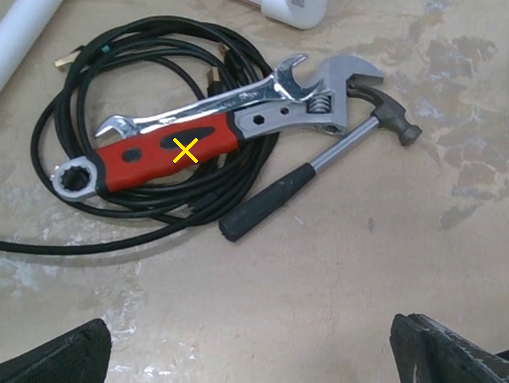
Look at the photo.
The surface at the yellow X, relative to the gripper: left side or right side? left
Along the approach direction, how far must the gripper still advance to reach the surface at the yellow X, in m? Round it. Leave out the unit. 0.19
